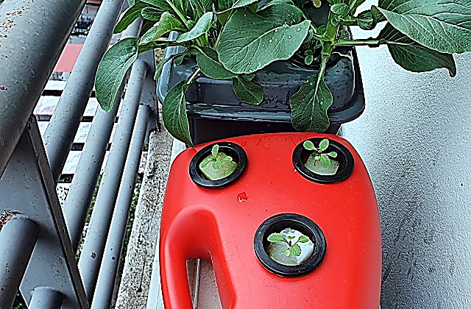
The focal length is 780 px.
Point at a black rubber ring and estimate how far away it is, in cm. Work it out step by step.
Location: (294, 225)
Edge pixels: (254, 238), (325, 249)
Size in the image = sqrt((325 - 254)^2 + (249 - 238)^2) = 72 px
Real size: about 6.6 cm
Distance from the camera = focal length * real size / size in the image = 780 * 6.6 / 72 = 71.5 cm
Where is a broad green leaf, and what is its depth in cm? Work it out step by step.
Location: (258, 40)
Edge pixels: (217, 51), (308, 28)
Size in the image = sqrt((308 - 217)^2 + (51 - 28)^2) = 94 px
Real size: about 8.3 cm
Distance from the camera = focal length * real size / size in the image = 780 * 8.3 / 94 = 68.9 cm
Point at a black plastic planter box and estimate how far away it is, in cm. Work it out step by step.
Location: (275, 104)
Edge pixels: (160, 101), (362, 90)
Size in the image = sqrt((362 - 160)^2 + (101 - 90)^2) = 202 px
Real size: about 20.9 cm
Distance from the camera = focal length * real size / size in the image = 780 * 20.9 / 202 = 80.7 cm
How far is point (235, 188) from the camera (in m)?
0.749
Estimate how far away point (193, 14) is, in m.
0.782
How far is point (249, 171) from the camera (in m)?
0.760
